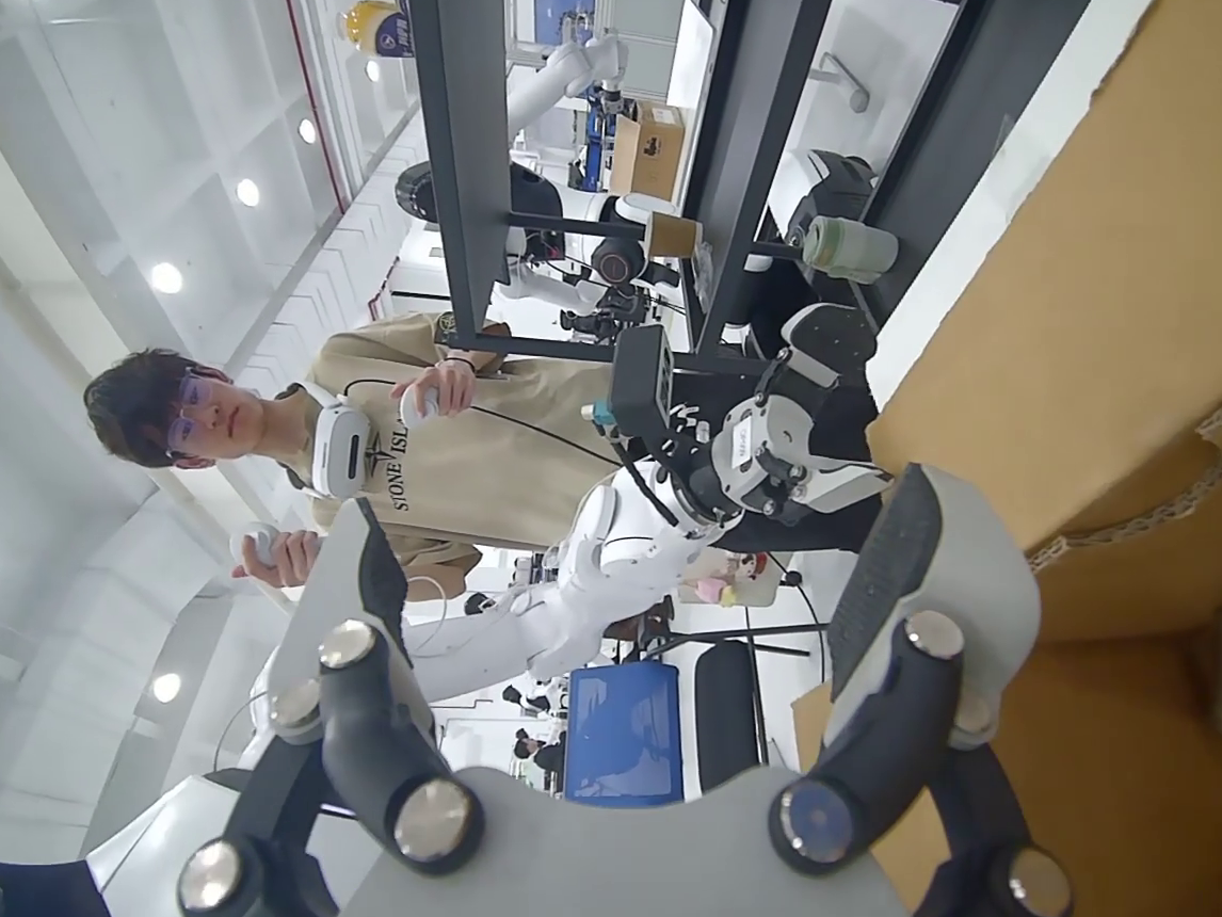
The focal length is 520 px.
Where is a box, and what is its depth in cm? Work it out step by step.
Pixel: (648, 147)
Opposite edges: (642, 194), (653, 103)
Span in pixels = √((653 - 642)² + (194 - 103)²) = 92 px
Physical span ≈ 28.1 cm
Depth = focal length · physical span / span in pixels = 520 · 28.1 / 92 = 158.8 cm
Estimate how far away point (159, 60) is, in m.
2.83
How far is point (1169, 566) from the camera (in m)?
0.18
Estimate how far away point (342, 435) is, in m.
0.76
